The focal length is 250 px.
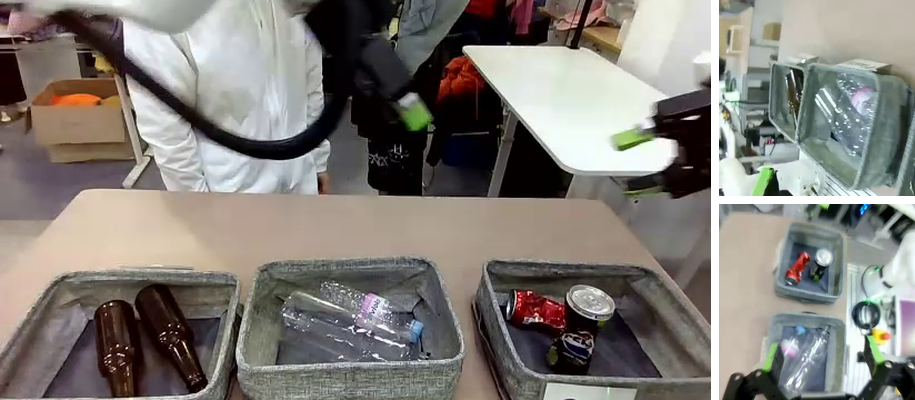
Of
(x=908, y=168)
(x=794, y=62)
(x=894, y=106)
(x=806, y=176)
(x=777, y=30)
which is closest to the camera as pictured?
(x=908, y=168)

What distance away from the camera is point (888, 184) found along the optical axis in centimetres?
47.0

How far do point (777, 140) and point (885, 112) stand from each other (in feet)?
7.33

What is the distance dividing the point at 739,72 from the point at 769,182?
2.34 meters

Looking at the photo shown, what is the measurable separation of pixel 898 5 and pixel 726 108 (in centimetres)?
237.5

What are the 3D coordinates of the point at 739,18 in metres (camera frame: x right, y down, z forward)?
(-0.811, -0.820, 2.419)

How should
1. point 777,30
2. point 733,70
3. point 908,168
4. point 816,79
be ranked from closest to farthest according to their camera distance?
point 908,168, point 816,79, point 733,70, point 777,30

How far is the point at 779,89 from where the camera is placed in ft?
3.07

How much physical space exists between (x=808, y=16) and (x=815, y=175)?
620 mm

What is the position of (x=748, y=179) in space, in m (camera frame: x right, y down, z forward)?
(-0.257, 0.295, 0.866)

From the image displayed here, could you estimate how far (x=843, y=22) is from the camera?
0.65 meters

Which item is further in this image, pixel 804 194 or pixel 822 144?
pixel 804 194

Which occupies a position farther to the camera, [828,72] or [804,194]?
[804,194]

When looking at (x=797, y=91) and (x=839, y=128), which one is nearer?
(x=839, y=128)

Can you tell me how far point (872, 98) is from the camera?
48.1 centimetres

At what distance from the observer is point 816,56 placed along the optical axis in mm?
755

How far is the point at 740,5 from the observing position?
4654 mm

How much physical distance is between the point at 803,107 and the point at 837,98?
106mm

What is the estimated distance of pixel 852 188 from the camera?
16.59 inches

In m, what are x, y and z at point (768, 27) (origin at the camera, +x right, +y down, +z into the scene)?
(-0.560, -0.803, 2.769)

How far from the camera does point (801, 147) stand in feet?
2.06

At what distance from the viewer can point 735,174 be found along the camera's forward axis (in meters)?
0.85

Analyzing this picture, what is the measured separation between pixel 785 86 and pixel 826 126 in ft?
1.05
